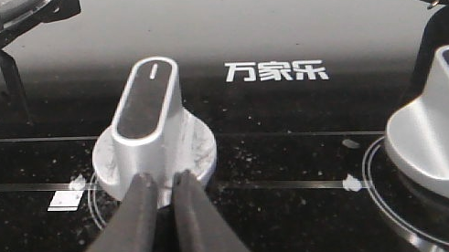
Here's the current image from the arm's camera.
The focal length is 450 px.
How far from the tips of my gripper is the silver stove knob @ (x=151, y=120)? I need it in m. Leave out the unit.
0.029
